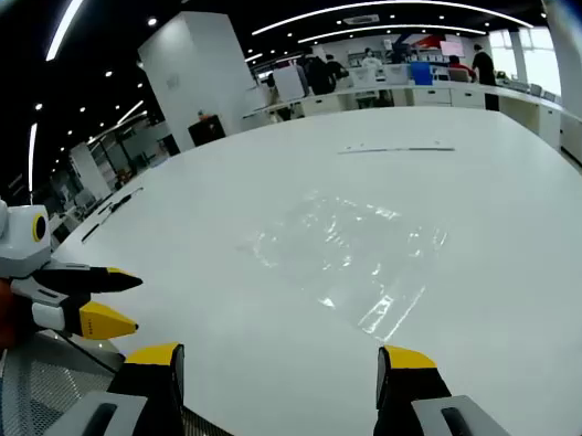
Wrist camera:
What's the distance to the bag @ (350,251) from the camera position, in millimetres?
roughly 275 mm

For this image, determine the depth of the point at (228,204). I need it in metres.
roughly 0.490 m

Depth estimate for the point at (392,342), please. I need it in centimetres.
roughly 16.5 cm

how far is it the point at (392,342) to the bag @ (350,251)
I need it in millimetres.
roughly 129 mm

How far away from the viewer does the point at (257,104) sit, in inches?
roughly 94.4 in

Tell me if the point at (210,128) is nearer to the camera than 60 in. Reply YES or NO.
NO

